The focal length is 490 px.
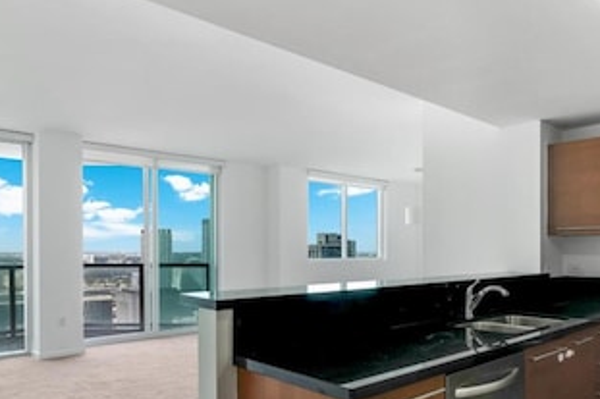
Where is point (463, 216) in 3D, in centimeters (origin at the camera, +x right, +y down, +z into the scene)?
(149, 17, 429)

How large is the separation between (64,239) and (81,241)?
7.9 inches

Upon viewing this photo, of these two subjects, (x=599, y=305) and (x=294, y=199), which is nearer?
(x=599, y=305)

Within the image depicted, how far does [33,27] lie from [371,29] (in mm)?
2065

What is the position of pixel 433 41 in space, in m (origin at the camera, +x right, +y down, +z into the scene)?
(0.70, -0.80, 2.56)

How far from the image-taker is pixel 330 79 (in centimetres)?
404

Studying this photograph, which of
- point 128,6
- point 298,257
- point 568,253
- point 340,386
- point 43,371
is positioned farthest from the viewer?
point 298,257

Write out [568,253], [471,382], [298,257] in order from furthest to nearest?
[298,257]
[568,253]
[471,382]

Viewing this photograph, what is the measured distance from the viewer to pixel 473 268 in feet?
13.7

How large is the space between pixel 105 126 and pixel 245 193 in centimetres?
279

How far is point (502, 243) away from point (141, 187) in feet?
16.3

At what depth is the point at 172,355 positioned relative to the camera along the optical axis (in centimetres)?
593

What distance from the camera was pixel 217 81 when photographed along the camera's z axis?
4.16 meters

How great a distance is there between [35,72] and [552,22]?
360cm

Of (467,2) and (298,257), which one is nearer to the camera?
(467,2)

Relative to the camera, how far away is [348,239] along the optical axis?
9377mm

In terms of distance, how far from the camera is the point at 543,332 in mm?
2178

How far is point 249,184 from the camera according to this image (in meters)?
8.23

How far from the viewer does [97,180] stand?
7.01 m

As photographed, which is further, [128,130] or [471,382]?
[128,130]

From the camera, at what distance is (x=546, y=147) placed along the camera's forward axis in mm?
3872

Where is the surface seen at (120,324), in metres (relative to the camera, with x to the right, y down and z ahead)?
(-2.45, 1.79, 7.04)

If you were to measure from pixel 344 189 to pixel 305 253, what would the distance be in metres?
1.65
